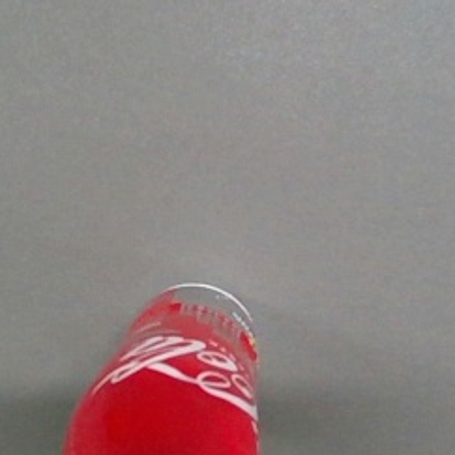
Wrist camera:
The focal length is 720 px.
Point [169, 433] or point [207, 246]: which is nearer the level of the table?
point [207, 246]
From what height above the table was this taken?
about 28.6 cm
